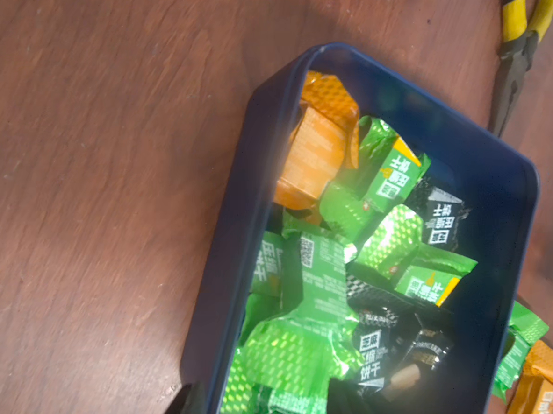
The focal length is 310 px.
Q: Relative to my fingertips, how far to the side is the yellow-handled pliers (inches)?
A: Right: 8.0 inches.
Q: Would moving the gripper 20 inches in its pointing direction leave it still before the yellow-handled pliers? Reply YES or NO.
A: NO.
